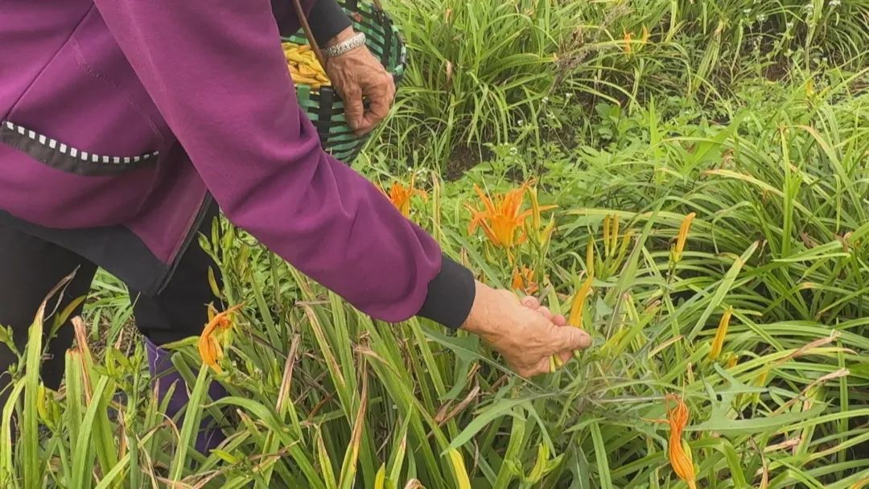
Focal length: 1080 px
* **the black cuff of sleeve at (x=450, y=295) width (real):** 0.08 m
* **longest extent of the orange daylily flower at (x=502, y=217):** 0.12 m
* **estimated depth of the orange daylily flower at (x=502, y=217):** 1.57 m
